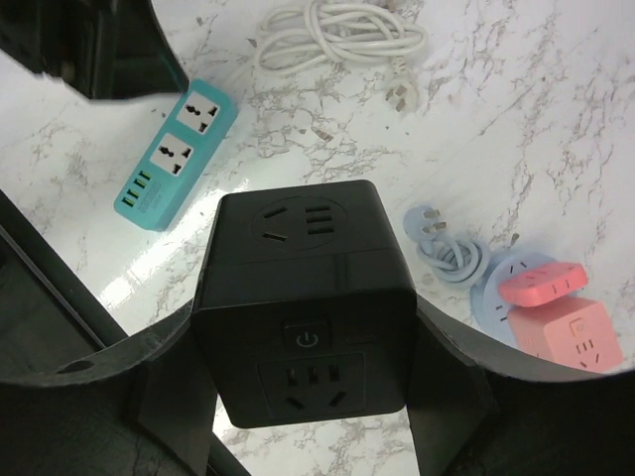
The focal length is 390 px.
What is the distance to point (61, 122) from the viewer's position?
0.414 meters

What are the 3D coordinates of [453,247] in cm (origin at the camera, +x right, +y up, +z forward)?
(14.1, -0.9, 39.5)

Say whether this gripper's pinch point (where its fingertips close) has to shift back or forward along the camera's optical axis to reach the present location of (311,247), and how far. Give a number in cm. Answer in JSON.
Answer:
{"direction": "back", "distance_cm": 3.7}

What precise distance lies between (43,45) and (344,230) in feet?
0.678

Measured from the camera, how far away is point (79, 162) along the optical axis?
0.414 metres

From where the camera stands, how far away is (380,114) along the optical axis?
42.3 centimetres

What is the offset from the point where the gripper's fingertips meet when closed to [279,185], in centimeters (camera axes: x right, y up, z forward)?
(-3.7, 7.8, 26.9)

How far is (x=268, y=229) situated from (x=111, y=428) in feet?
0.228

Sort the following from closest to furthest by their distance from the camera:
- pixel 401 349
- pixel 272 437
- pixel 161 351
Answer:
pixel 161 351
pixel 401 349
pixel 272 437

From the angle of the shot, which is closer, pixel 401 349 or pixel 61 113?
pixel 401 349

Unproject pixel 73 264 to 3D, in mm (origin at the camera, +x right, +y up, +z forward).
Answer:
(-259, -27, 411)

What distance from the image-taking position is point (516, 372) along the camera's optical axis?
6.7 cm

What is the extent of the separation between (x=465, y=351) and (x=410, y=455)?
1.308 feet

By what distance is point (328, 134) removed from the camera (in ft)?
1.381

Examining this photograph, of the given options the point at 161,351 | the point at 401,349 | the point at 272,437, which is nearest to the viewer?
the point at 161,351

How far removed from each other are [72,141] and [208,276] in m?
0.403

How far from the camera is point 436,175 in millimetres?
423

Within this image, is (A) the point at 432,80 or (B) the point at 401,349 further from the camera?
(A) the point at 432,80

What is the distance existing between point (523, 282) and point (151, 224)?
36.2 cm

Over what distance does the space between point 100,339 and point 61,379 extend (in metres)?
0.407

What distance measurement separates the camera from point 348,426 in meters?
0.414

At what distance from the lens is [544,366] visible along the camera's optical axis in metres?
0.073

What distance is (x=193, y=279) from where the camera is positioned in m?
0.413

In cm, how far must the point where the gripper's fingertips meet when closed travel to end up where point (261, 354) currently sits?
4.7

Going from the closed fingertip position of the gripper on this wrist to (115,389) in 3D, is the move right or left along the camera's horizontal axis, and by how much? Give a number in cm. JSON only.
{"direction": "left", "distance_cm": 3.1}

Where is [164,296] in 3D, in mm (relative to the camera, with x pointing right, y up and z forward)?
(-162, -61, 413)

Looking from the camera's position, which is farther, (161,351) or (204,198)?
(204,198)
